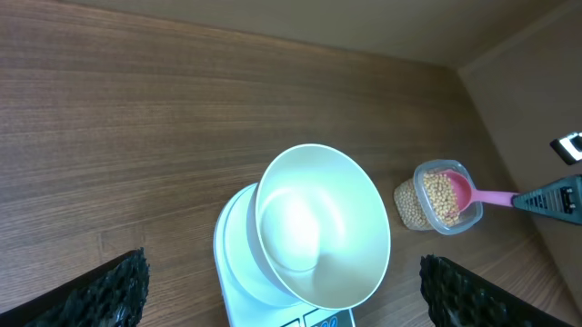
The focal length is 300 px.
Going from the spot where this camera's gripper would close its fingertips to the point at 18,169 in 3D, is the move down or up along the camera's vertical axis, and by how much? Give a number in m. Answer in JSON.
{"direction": "up", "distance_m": 0.029}

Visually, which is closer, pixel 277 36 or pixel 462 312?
pixel 462 312

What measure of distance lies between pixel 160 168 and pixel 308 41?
37.4cm

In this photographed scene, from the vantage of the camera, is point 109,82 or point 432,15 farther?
point 432,15

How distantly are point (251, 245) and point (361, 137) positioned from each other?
337 mm

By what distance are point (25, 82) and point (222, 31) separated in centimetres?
26.2

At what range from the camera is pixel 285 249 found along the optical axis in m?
0.327

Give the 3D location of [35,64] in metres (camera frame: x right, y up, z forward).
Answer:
(-0.269, 0.105, 0.307)

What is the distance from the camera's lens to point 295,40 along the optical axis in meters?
0.543

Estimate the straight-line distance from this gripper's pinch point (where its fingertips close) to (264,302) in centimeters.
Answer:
23.3

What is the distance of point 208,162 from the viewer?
365 mm

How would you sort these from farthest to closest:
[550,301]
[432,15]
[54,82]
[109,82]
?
[550,301] > [432,15] > [109,82] > [54,82]

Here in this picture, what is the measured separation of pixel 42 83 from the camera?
0.997ft

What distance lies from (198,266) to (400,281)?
310 millimetres

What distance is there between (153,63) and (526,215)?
0.919 metres

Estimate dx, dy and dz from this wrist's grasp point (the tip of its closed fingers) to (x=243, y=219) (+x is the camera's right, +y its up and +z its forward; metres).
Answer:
(-0.050, -0.025, 0.218)

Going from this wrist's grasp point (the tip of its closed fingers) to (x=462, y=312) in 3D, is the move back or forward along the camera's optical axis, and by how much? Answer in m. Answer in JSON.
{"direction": "back", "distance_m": 0.017}

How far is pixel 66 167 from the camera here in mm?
286

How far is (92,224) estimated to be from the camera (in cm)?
28.0

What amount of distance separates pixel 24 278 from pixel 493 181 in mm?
889

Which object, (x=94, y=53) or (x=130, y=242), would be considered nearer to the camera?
(x=130, y=242)

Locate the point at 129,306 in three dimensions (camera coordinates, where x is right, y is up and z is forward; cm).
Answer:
(-4.7, -4.2, 8.5)

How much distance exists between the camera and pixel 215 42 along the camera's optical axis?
44.4 cm

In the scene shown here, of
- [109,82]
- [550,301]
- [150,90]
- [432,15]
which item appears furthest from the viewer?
[550,301]

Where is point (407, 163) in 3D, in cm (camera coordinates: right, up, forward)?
(23.0, 0.2, 58.0)

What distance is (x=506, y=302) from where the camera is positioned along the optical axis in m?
0.065

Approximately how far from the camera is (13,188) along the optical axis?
0.853 feet
